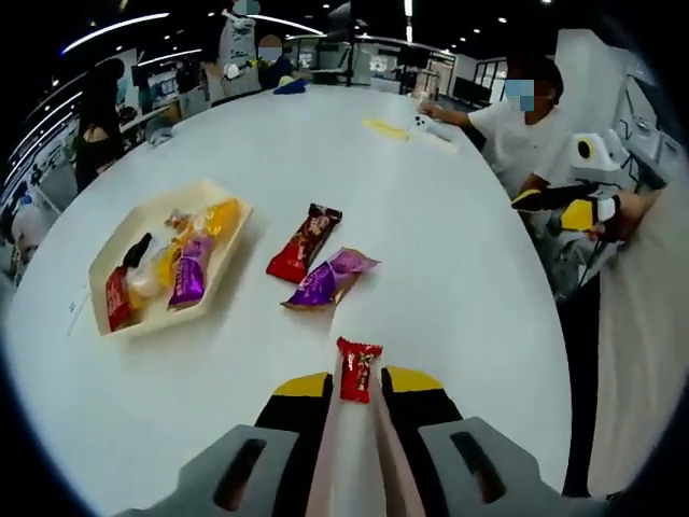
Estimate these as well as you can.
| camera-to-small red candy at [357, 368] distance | 144 mm |
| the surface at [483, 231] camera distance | 275 mm |
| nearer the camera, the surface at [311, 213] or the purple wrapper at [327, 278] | the purple wrapper at [327, 278] |
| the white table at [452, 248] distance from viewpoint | 242 mm |
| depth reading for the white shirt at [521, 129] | 515 mm |
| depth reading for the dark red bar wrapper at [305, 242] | 204 mm |
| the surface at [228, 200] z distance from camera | 205 mm |
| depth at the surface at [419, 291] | 199 mm |
